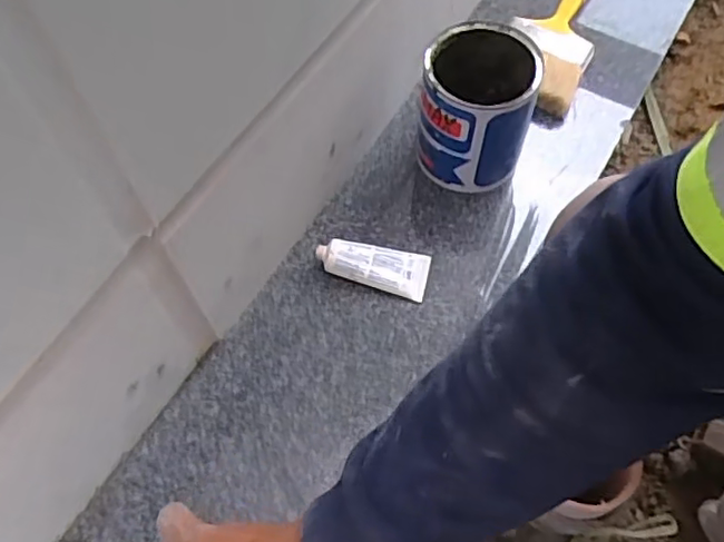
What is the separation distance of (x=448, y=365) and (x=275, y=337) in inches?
10.66

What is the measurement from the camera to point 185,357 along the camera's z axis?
1.778 feet

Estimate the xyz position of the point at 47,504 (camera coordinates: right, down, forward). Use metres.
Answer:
(-0.223, 0.166, 0.475)

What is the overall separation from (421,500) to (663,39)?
0.650 m

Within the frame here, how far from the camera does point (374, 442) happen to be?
36.3 centimetres

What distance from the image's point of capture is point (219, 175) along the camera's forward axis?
1.497 feet

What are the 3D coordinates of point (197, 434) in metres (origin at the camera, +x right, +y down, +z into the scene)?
(-0.132, 0.131, 0.535)

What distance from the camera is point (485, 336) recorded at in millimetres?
317

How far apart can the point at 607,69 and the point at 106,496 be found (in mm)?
646

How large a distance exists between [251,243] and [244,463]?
177 mm

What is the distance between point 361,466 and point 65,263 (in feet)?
0.639

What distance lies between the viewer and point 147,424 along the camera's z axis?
0.535m

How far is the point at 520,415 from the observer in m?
0.302

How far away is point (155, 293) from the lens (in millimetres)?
455

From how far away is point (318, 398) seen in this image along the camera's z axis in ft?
1.794

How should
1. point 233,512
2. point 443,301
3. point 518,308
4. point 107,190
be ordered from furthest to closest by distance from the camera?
point 443,301, point 233,512, point 107,190, point 518,308

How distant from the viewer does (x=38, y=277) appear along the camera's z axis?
353 millimetres

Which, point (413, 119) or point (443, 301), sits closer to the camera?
point (443, 301)

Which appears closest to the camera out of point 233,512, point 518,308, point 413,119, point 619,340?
point 619,340

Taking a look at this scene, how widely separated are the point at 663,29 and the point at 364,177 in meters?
0.407

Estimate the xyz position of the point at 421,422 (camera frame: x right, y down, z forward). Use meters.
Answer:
(0.030, 0.076, 0.332)

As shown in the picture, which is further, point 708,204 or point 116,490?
point 116,490

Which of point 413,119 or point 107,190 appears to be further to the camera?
point 413,119
